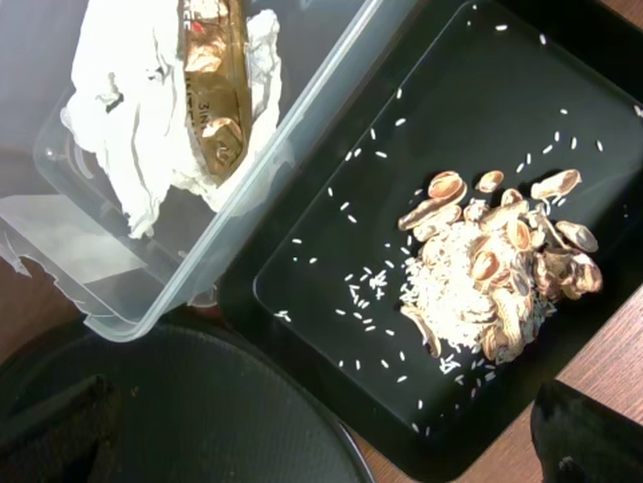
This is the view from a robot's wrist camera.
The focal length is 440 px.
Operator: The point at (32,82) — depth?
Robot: approx. 28.5 cm
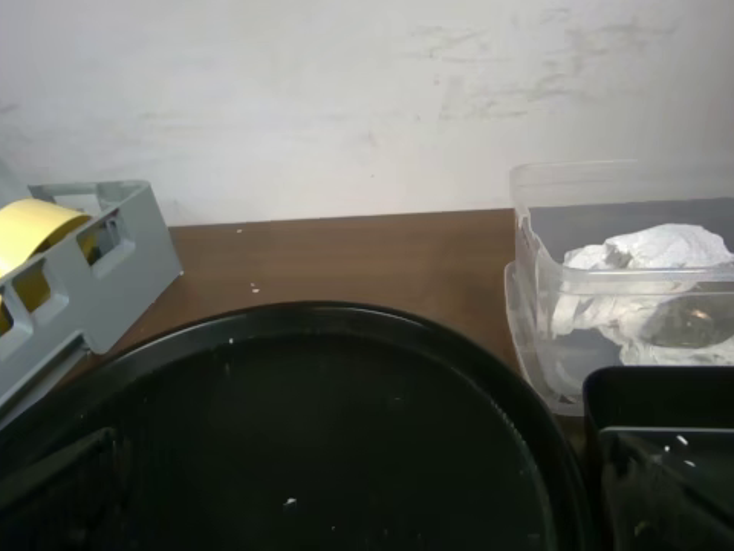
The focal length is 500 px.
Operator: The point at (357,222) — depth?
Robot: approx. 61.7 cm
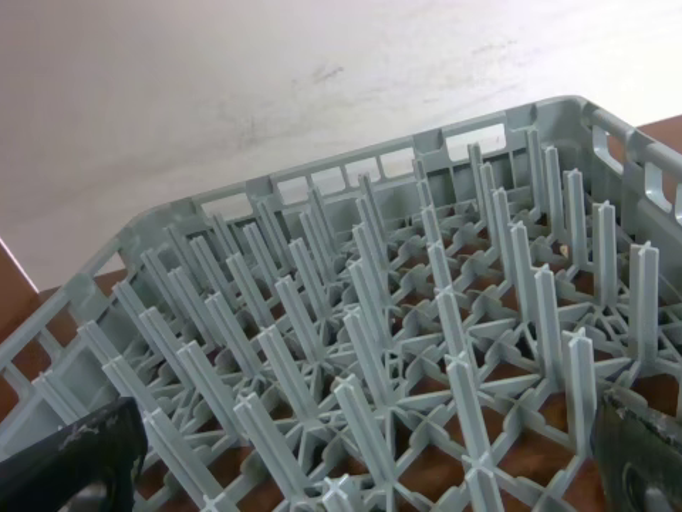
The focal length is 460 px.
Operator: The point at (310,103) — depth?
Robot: approx. 57.8 cm
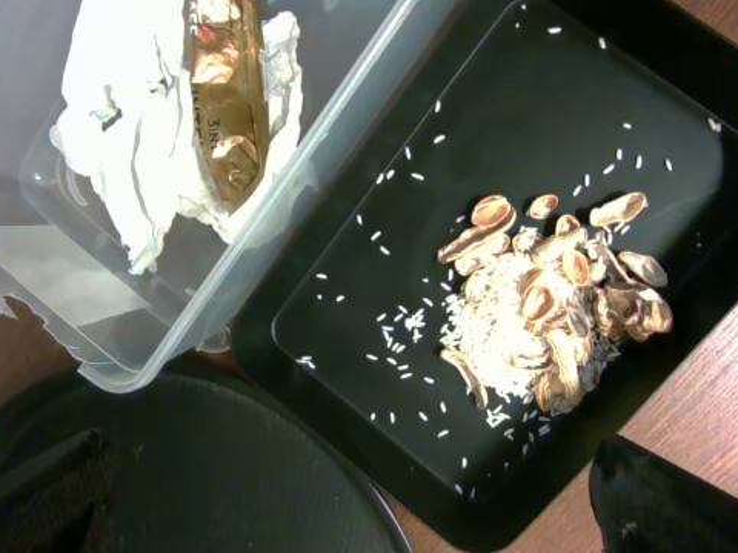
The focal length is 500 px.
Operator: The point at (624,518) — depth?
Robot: approx. 8.5 cm
